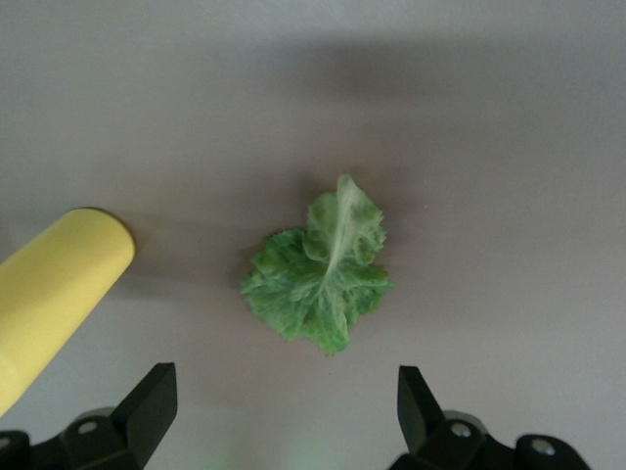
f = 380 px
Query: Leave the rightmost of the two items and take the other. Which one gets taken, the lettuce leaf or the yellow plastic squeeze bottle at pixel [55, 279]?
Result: The yellow plastic squeeze bottle.
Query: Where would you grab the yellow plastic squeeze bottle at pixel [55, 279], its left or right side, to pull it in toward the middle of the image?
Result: Right.
